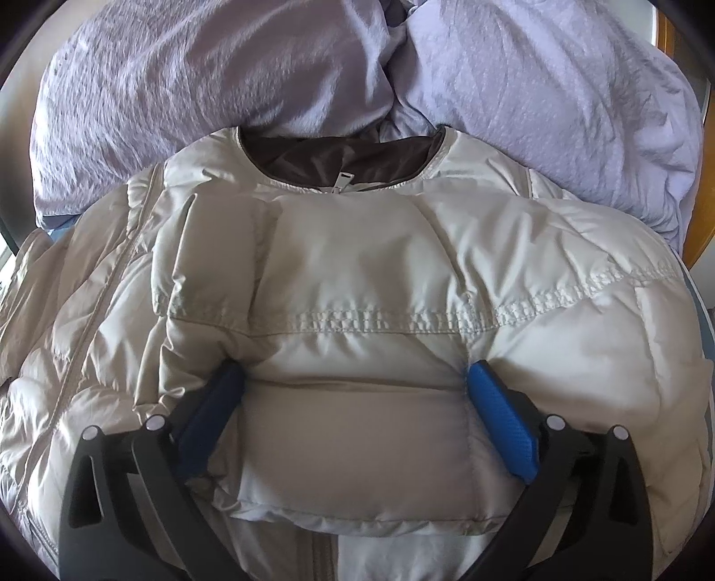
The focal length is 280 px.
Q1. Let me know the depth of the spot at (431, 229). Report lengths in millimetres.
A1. Maybe 124 millimetres.

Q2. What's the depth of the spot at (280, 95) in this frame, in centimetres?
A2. Somewhere near 19 centimetres.

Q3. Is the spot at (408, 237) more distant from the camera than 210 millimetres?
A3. No

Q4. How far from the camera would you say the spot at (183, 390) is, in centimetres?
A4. The depth is 8 centimetres.

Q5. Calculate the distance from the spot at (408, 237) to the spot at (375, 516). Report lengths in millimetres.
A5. About 114 millimetres, straight-line.

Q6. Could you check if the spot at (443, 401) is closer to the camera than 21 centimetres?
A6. Yes

